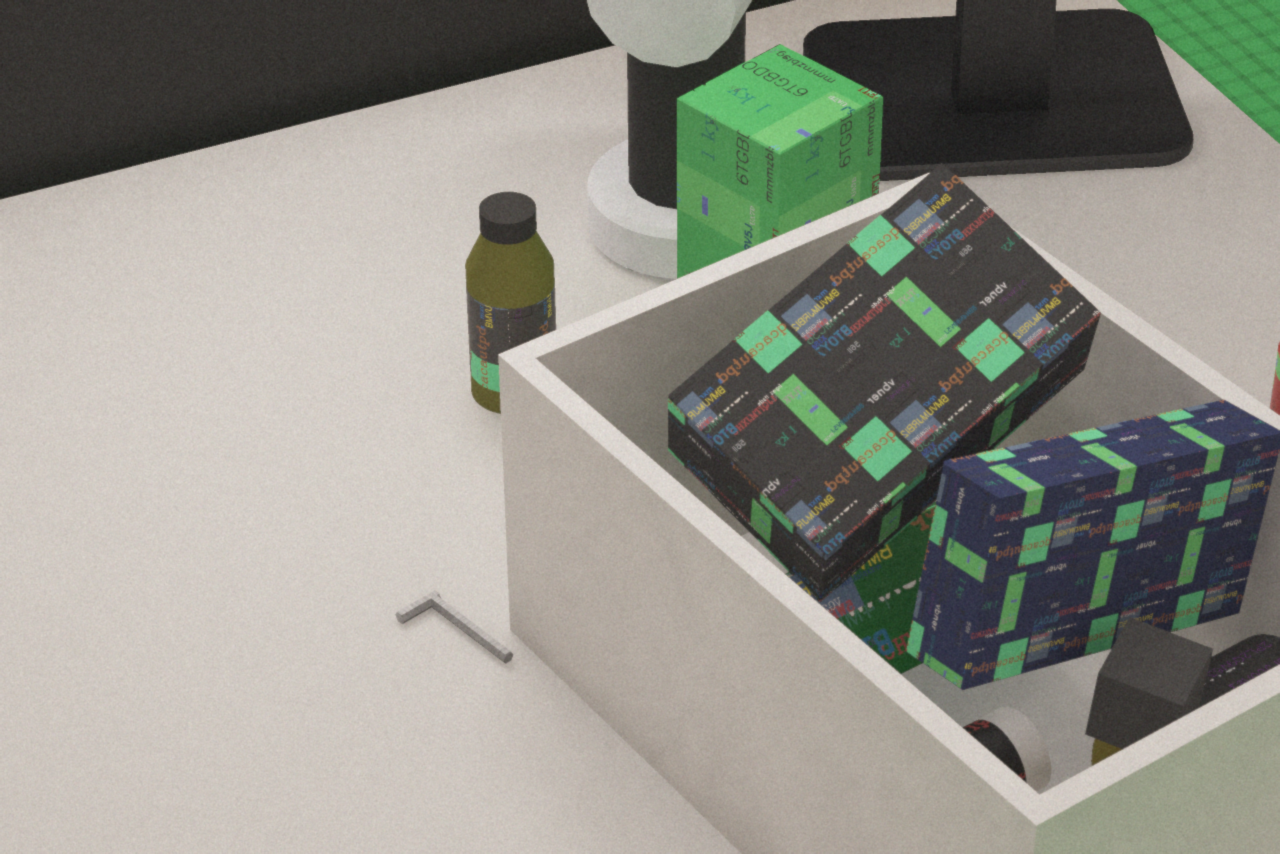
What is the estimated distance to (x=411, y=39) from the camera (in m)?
2.037

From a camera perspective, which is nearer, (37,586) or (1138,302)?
(37,586)

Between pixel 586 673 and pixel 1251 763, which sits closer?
pixel 1251 763

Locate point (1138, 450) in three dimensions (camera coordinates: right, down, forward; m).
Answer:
(0.216, 0.010, 1.443)

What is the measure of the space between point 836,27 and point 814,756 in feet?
2.487

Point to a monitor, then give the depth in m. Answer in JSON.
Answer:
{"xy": [1012, 89], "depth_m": 1.989}

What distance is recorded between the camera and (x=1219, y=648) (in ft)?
5.201

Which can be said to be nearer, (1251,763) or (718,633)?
(1251,763)

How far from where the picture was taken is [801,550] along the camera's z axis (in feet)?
4.831

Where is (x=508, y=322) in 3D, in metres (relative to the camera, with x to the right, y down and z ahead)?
(-0.069, -0.055, 1.746)

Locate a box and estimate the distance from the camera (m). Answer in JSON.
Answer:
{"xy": [1090, 540], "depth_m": 1.429}

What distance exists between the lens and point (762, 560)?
56.09 inches

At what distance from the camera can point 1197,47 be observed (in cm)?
327.6

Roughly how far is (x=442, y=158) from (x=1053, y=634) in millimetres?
666

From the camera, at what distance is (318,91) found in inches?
79.90

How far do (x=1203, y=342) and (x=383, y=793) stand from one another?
0.555m

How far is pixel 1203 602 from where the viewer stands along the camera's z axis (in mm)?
1501

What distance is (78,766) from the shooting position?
157.2 cm

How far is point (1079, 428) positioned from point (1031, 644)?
0.684ft
